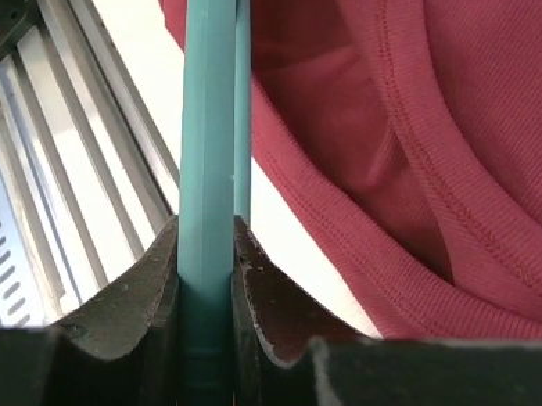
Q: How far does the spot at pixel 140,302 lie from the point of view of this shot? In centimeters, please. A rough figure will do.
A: It's 9 centimeters away.
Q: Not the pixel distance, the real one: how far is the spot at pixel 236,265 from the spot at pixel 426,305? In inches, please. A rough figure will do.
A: Around 4 inches, point to point.
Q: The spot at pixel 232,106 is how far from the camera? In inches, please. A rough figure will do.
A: Maybe 4 inches.
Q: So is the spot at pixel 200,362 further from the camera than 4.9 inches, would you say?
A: no
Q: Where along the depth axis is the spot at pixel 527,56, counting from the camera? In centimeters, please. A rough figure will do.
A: Around 20 centimeters.
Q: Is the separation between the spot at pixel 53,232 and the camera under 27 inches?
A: yes
